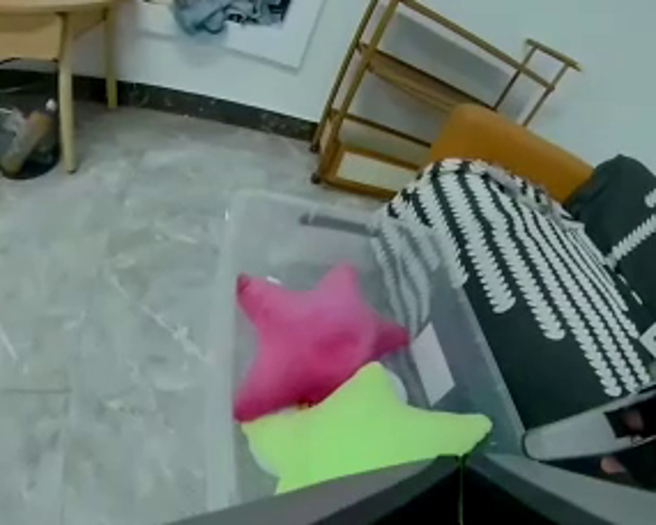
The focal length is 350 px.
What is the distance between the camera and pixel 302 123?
57.25 inches

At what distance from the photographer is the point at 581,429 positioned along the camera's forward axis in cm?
17.0

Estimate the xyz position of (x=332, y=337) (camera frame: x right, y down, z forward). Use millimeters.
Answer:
(5, 129, 613)

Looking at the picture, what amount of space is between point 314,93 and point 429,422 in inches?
50.76

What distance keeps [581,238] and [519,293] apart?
20.60 inches

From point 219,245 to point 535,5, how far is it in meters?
1.467

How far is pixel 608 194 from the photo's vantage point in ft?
2.801

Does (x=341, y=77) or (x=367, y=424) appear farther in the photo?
(x=341, y=77)

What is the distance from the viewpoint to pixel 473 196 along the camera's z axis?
756 millimetres

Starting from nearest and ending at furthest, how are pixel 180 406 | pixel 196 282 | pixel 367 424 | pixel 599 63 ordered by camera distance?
pixel 367 424, pixel 180 406, pixel 196 282, pixel 599 63

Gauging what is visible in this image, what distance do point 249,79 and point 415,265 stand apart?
39.39 inches

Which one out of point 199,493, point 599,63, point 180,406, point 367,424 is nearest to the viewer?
point 367,424

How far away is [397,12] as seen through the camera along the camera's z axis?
45.19 inches

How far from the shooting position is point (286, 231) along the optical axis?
726 millimetres

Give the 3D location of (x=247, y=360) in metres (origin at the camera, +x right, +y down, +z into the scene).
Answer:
(-0.141, 0.162, 0.608)

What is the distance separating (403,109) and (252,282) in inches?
43.59

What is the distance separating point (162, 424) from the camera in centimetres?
62.8

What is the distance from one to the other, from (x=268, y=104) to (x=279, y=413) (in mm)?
1198

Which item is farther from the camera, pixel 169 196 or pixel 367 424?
pixel 169 196

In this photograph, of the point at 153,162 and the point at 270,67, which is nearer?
the point at 153,162

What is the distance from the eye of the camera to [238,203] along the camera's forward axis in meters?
0.643

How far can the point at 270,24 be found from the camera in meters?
1.174

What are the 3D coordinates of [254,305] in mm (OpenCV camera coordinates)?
(-128, 72, 631)
